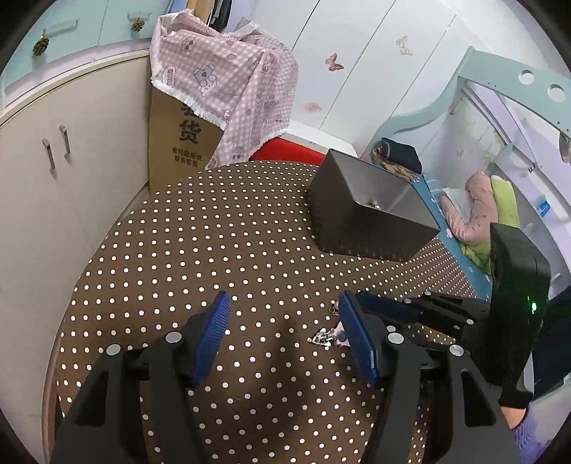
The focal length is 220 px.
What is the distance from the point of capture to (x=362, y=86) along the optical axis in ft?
3.785

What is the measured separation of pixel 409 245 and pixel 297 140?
45.19 inches

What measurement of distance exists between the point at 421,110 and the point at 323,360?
1.719 meters

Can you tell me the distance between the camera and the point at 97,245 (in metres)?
0.708

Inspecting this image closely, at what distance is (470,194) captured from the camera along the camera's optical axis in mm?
1147

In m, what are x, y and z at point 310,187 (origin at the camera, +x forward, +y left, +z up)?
(0.264, -0.030, 0.063)

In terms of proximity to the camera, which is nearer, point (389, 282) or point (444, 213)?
point (389, 282)

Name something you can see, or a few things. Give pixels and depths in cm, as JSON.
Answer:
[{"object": "bed", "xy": [475, 214], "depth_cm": 104.5}, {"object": "box", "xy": [371, 228], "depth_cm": 20.1}]

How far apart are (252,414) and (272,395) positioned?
0.067 feet

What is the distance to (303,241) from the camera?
224 mm

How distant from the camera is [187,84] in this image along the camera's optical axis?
59.3 centimetres

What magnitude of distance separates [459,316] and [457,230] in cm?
140.5

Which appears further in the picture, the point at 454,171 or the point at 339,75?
the point at 454,171

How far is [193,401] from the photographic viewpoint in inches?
4.03

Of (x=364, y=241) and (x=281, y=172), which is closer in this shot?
(x=364, y=241)

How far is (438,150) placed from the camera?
4.485 ft

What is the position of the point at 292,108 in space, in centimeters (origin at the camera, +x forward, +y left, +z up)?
(133.3, -4.7, 89.4)

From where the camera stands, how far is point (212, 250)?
17.9 cm
